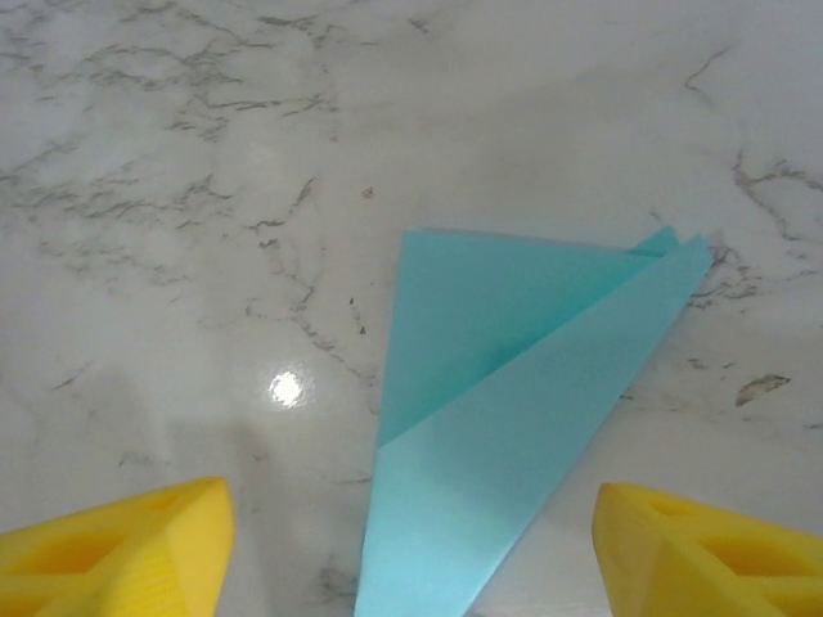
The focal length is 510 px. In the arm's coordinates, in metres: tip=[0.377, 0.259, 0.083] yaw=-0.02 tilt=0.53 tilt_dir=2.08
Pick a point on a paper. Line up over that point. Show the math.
Paper: at (521, 337)
Where the gripper would land: (469, 442)
Offset right in the picture ~ 0.014 m
Offset up in the picture ~ 0.030 m
Picture right, in the arm's axes = (cos(yaw), sin(yaw)) = (cos(-0.02), sin(-0.02)) = (1.000, -0.020)
Picture up, in the arm's axes = (-sin(yaw), cos(yaw)) = (0.020, 1.000)
Move = offset right * picture right + offset up * picture up = 0.014 * (1.000, -0.020) + 0.030 * (0.020, 1.000) = (0.015, 0.030) m
Goal = tip + move = (0.377, 0.259) + (0.015, 0.030) = (0.392, 0.289) m
Distance to move = sqrt(0.015**2 + 0.030**2) = 0.034 m
Lined up before the move (within 0.02 m)? 0.034 >= 0.02, so no
